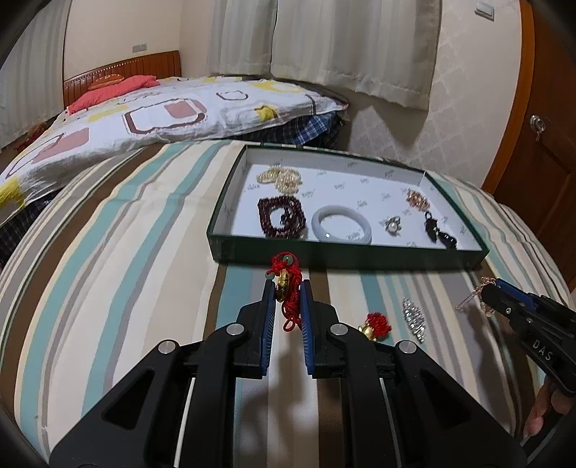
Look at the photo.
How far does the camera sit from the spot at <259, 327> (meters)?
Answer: 0.08 meters.
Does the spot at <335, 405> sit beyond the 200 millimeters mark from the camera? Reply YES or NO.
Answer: NO.
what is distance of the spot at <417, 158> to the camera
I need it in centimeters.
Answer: 81 centimeters.
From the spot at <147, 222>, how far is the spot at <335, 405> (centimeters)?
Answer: 26 centimeters.
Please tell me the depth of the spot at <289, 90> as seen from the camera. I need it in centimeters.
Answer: 85 centimeters.
